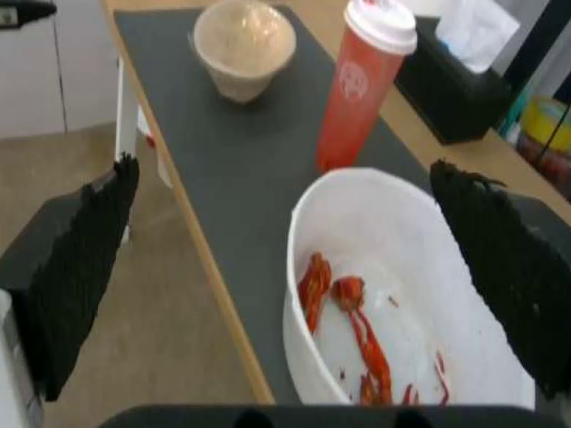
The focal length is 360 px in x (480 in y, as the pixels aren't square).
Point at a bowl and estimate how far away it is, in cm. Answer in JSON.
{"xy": [243, 40], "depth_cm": 62.4}
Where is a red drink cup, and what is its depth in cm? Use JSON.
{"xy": [379, 35], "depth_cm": 39.9}
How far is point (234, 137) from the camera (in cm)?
52.4
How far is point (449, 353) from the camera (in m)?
0.391
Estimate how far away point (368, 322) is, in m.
0.408
